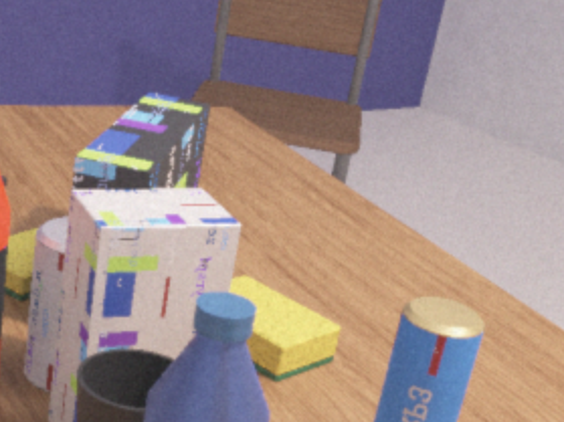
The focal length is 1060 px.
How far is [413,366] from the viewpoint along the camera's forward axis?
2.289ft

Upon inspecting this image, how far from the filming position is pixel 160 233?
649 mm

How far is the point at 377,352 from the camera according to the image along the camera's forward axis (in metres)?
0.94

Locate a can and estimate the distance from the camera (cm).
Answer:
[421,396], 70.0 cm

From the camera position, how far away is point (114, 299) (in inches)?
25.64

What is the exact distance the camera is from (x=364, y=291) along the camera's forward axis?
1.06 metres

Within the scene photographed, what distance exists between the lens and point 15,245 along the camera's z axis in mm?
954
